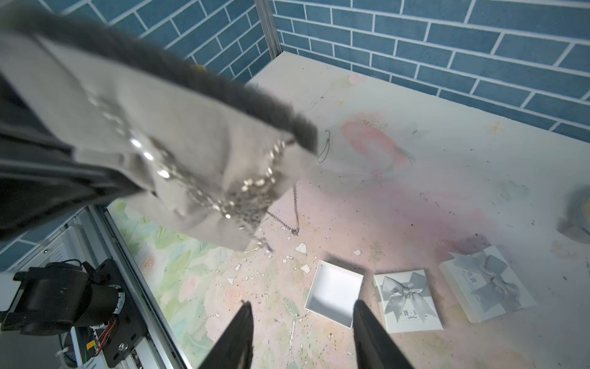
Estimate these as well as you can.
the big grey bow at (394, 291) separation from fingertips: 0.27 metres
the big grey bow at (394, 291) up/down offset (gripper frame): 0.17 metres down
